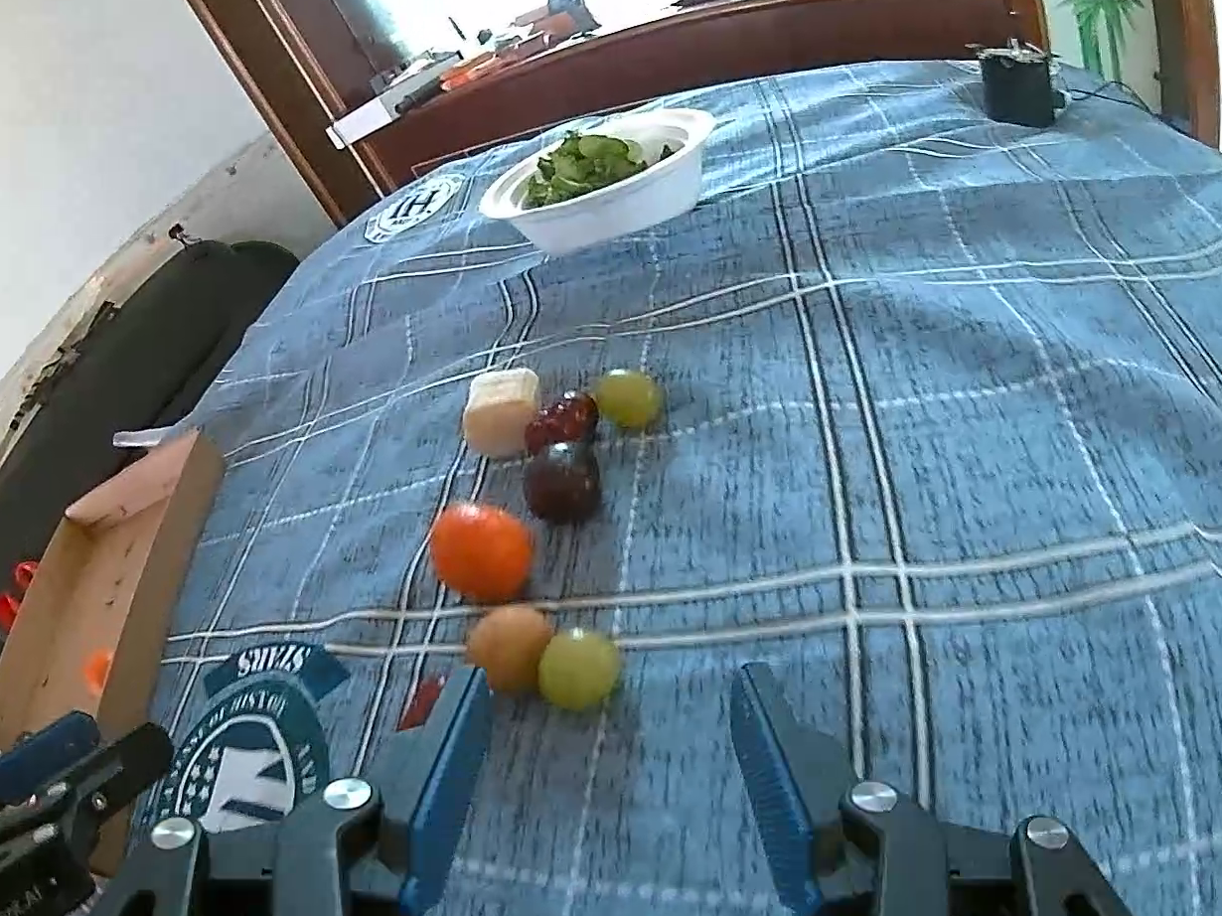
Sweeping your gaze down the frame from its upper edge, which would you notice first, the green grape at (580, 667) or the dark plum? the dark plum
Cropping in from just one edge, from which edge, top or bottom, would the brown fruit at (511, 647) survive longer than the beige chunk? top
